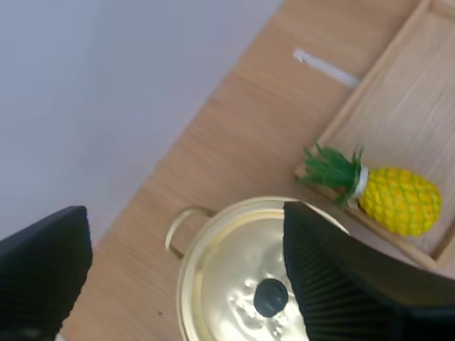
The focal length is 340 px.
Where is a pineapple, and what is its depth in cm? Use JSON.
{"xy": [402, 202], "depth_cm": 29.0}
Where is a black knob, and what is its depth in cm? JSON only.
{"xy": [270, 296], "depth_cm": 26.6}
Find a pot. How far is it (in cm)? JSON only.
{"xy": [237, 307], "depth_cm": 29.3}
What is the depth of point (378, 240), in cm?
34.6
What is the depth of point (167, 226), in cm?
40.2
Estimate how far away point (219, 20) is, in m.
0.36
